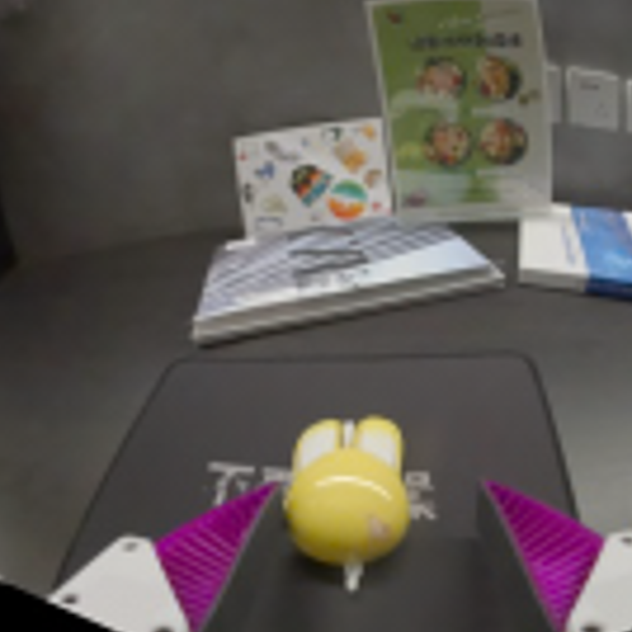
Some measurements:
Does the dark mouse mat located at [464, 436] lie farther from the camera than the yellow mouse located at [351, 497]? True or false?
True.
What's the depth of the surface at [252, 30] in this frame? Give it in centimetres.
49.5
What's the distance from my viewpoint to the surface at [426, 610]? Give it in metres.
0.148
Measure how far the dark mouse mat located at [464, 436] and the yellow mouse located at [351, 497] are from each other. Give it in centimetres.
10.6
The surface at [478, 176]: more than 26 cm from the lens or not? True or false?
True.
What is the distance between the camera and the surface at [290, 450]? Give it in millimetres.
250
